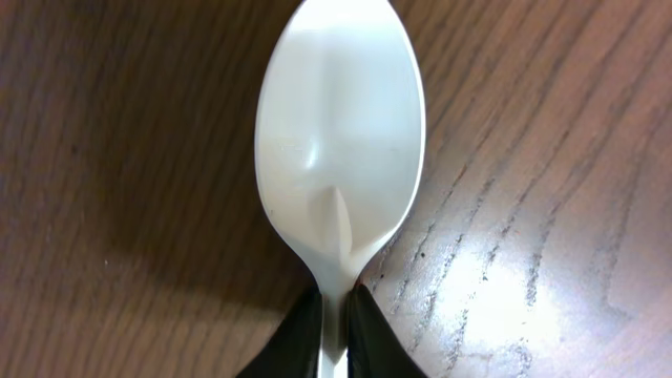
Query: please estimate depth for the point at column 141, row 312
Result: The depth is 3.9 in.
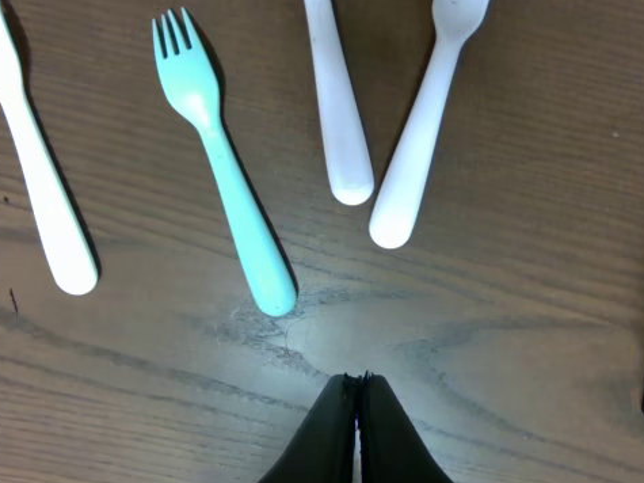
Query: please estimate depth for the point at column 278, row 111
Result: The depth is 8.8 in.
